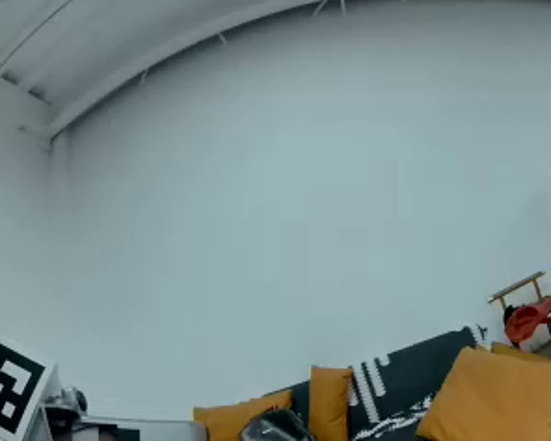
Q1. Which one is closer up, the point at <187, 376> or the point at <522, 289>?
A1. the point at <522, 289>

Q2. Which one is closer up, the point at <289, 77> or the point at <466, 179>?
A2. the point at <466, 179>

Q3. Which one is closer up, the point at <172, 272> or the point at <425, 136>?
A3. the point at <425, 136>

Q4. How far apart, point to point, are the point at <311, 192> and the point at <187, 376>?
A4. 1.11 m

Q5. What's the range from the camera to the point at <311, 192>?
A5. 1.41 m

Q6. Taking depth into account, what's the distance between the point at <172, 272> and the point at <466, 179>?
A6. 1.55 m

Q7. Give an estimate of the distance between the point at <425, 136> and the point at <289, 77>.
A7. 0.80 m

